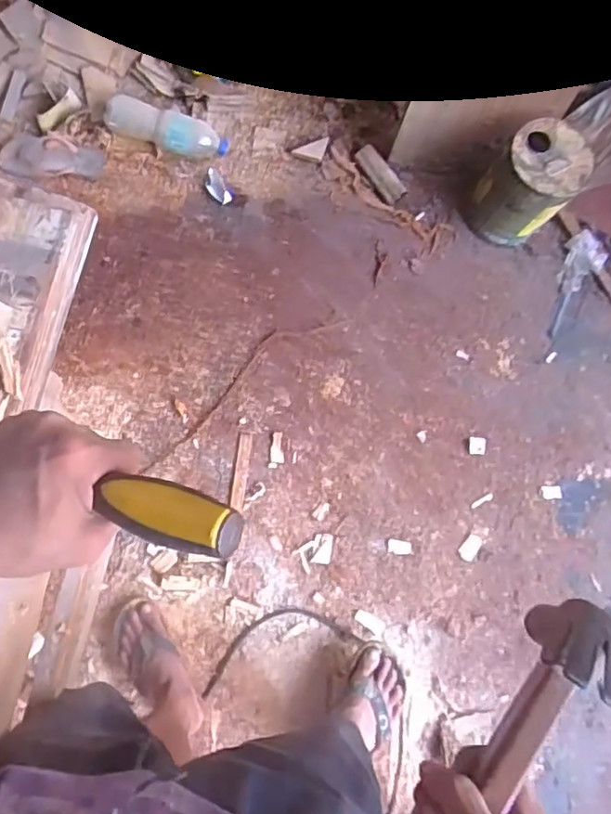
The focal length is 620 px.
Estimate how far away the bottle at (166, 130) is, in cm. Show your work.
Edges: (104, 107), (227, 151)
True span ≈ 29.6 cm
Span in pixels = √((227 - 104)² + (151 - 107)²) = 131 px
Distance = focal length · true span / span in pixels = 620 · 29.6 / 131 = 140.1 cm
